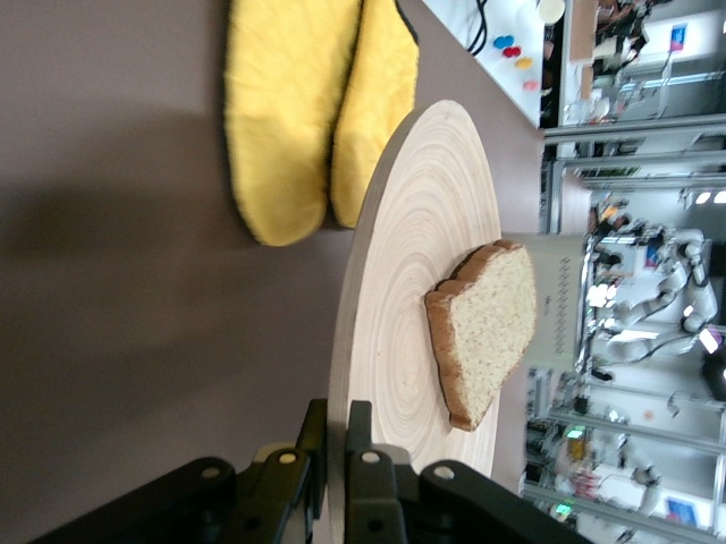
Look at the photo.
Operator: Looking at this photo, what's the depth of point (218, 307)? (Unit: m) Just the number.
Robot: 0.269
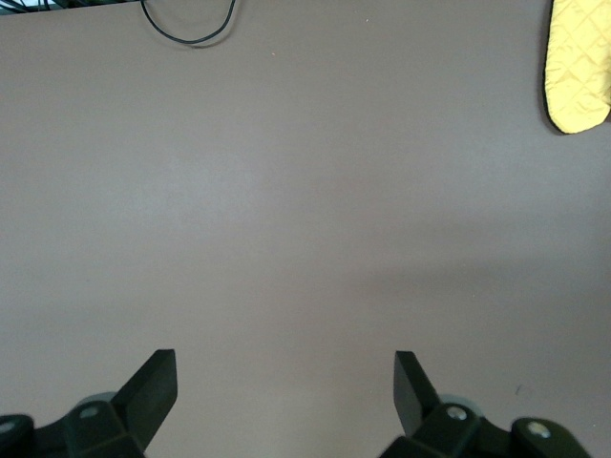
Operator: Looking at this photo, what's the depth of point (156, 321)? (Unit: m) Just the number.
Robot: 0.628
